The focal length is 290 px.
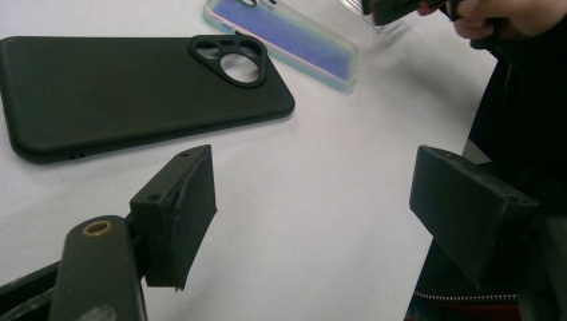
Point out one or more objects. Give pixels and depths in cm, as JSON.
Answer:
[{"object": "iridescent case", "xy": [288, 32], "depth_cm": 27.9}, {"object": "black case", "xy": [122, 94], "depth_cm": 16.3}]

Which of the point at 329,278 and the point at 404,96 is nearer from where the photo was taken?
the point at 329,278

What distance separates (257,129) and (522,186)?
276 millimetres

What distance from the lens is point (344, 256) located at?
0.18m

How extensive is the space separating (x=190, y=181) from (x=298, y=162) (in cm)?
13.0

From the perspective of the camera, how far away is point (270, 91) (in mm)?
212

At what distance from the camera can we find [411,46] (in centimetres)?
37.9

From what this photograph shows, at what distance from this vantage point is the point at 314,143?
0.22 meters

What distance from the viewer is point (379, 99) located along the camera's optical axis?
0.937 ft

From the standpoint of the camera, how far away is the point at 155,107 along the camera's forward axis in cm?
16.7

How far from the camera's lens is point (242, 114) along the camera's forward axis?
0.19 m

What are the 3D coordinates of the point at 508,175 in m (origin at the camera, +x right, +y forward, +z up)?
(0.236, 0.302, -0.016)

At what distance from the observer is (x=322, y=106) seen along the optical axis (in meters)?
0.24

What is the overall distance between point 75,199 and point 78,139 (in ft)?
0.10

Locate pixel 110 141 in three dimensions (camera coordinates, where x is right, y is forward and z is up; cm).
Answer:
(-8.9, 14.9, 1.0)

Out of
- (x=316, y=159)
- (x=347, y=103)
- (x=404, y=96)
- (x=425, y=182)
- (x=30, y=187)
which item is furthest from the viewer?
(x=404, y=96)

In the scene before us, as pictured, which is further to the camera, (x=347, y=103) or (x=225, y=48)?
(x=347, y=103)

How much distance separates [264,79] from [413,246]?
163 millimetres
